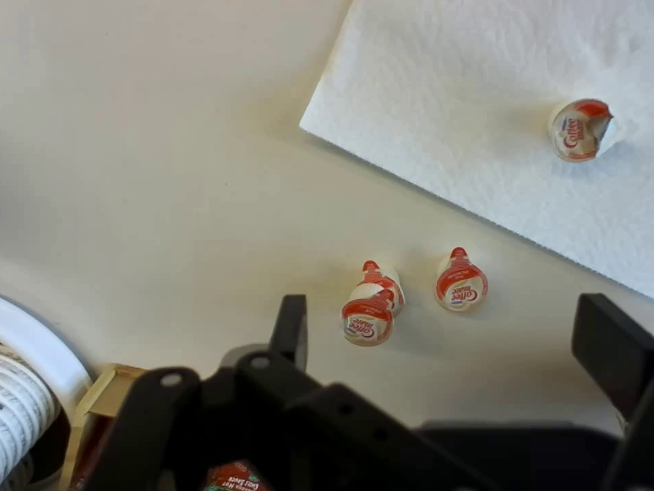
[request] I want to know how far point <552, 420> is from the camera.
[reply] ~39.3cm
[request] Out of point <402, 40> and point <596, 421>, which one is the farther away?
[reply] point <596, 421>
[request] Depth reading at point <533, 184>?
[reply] ~31.2cm
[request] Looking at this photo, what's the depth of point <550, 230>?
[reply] ~32.0cm
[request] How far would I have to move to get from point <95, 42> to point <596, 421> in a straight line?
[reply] ~44.9cm
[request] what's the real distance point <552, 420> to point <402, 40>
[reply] ~31.1cm
